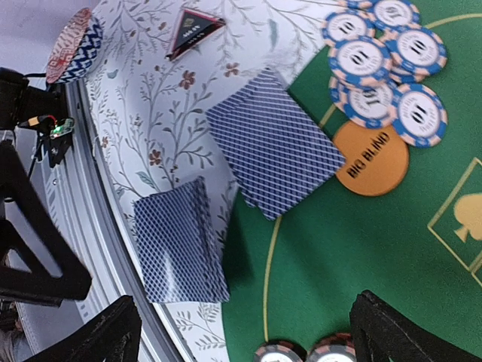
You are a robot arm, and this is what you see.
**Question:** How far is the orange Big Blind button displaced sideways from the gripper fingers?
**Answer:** 7.8 cm to the right.

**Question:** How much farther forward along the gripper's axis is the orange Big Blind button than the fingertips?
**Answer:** 6.6 cm.

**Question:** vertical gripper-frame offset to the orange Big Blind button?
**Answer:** 3.4 cm up.

